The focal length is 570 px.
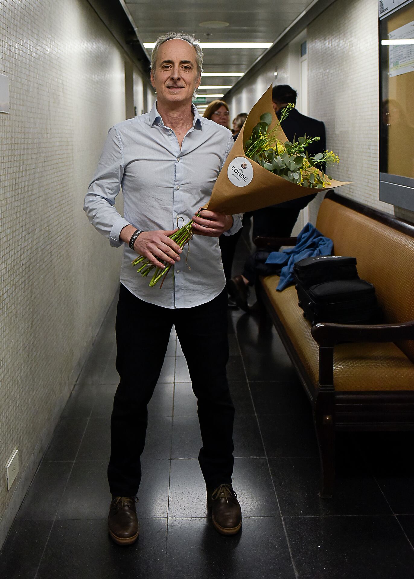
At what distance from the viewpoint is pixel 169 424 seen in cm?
305

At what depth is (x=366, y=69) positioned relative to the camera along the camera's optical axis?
4.14 m

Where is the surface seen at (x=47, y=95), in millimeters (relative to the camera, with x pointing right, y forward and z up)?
(-844, 3012, 1027)

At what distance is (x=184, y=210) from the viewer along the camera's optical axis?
1.95 m

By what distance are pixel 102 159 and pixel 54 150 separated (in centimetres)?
132

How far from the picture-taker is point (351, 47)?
4.47 m

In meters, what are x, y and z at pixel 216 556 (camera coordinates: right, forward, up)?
(0.03, 2.04, -0.96)

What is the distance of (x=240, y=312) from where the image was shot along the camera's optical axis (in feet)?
17.1

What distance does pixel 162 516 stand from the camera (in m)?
2.27

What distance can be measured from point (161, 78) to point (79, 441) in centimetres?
183

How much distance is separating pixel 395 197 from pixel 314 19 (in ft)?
11.0

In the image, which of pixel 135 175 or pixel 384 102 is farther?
pixel 384 102

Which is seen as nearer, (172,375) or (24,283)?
(24,283)

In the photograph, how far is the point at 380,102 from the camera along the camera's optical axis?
337 centimetres

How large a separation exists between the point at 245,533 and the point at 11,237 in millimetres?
1471

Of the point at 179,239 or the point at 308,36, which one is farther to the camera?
the point at 308,36

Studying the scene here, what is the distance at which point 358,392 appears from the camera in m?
2.38

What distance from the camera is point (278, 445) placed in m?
2.83

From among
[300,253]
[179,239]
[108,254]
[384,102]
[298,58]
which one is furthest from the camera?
[298,58]

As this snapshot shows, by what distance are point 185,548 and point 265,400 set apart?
4.51ft

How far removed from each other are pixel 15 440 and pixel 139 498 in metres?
0.56

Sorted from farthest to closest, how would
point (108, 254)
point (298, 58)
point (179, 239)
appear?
1. point (298, 58)
2. point (108, 254)
3. point (179, 239)

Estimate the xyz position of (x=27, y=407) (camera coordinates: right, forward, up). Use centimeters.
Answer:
(-78, 249, -52)
